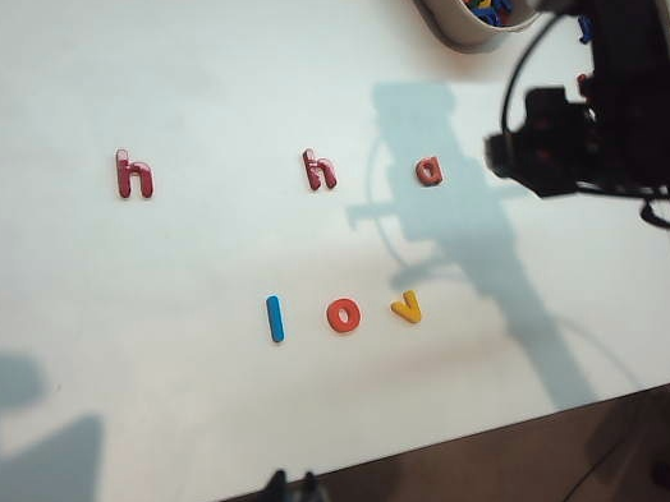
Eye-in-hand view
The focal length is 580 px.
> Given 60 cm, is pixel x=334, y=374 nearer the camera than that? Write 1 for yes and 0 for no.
1
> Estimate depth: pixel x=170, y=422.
~35.6 cm
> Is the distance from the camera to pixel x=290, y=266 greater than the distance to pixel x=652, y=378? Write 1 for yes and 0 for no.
0
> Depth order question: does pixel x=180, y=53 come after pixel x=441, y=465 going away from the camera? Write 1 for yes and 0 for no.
0
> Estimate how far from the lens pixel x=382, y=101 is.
~49.3 cm
